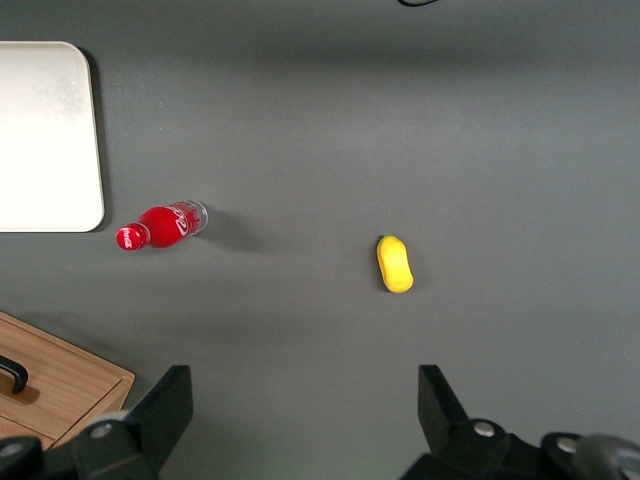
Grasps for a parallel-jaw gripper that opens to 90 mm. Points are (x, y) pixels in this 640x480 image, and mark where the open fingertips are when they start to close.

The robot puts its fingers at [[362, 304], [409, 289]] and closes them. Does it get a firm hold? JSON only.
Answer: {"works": false, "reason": "slips"}

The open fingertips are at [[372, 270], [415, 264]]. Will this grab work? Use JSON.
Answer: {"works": true}

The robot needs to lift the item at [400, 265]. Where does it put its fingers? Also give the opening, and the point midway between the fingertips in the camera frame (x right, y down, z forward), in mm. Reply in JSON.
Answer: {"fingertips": [[372, 267], [411, 258]], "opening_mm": 59, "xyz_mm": [100, 34, 571]}

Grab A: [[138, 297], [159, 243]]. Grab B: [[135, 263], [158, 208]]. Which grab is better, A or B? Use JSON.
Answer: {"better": "B", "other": "slips"}

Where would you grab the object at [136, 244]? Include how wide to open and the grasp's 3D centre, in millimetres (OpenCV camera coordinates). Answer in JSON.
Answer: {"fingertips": [[141, 210], [158, 251]], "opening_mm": 49, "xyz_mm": [-197, -11, 432]}

